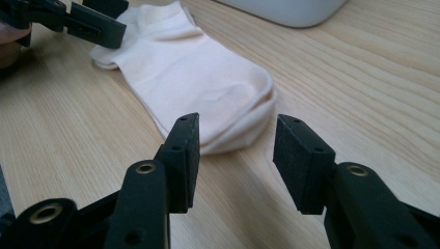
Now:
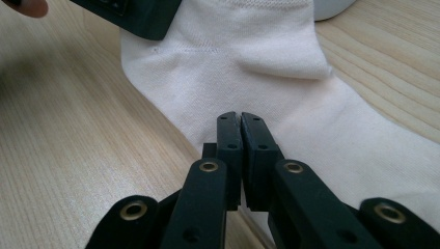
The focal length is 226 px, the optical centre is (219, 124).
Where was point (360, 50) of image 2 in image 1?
[343, 47]
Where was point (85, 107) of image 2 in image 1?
[126, 106]
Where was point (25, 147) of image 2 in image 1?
[84, 138]
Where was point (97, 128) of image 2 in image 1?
[137, 121]
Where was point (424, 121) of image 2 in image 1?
[395, 98]
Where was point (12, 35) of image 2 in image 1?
[64, 57]
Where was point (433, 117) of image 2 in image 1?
[402, 95]
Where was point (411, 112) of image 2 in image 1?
[385, 92]
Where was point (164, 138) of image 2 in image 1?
hidden
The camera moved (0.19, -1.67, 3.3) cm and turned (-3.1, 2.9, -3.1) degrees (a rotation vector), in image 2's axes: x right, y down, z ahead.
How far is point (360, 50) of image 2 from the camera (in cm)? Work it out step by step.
Match in image 1: (343, 47)
Lens distortion: small
Without the rotation = (343, 47) rotated by (3.1, -2.9, 3.1) degrees = (335, 42)
Disparity in x = 335 − 360 = -25 px
Pixels from centre = 335 − 219 = 116 px
Depth = (focal length × move right − pixels from centre × move ahead) / disparity = (226 × 0.19 − 116 × 3.3) / (-25) = (42.94 − 382.8) / (-25) = -339.86 / (-25) = 13.6 cm
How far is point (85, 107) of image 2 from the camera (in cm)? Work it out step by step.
Match in image 1: (126, 106)
Lens distortion: small
Without the rotation = (126, 106) rotated by (3.1, -2.9, 3.1) degrees = (113, 88)
Disparity in x = 113 − 85 = 28 px
Pixels from centre = 113 − 219 = -106 px
Depth = (focal length × move right − pixels from centre × move ahead) / disparity = (226 × 0.19 − (-106) × 3.3) / 28 = (42.94 − (-349.8)) / 28 = 392.74 / 28 = 14.0 cm
